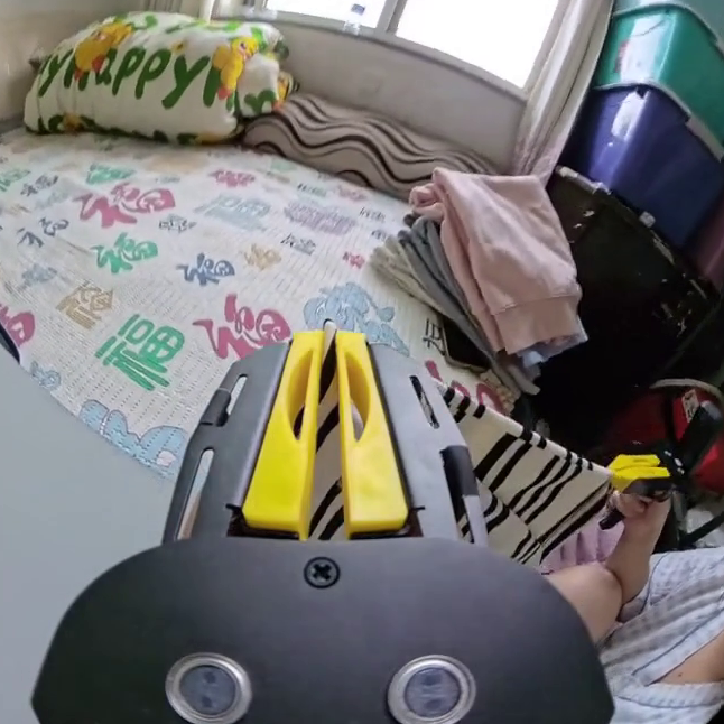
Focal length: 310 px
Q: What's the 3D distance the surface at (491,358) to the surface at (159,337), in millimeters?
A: Roughly 540 millimeters.
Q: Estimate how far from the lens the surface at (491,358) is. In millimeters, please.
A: Roughly 557 millimeters.
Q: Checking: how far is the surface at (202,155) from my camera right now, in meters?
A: Roughly 0.780 meters.
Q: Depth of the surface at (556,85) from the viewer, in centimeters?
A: Roughly 72.6 centimeters.
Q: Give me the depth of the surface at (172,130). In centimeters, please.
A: Roughly 75.0 centimeters.
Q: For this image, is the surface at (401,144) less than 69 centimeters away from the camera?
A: No.
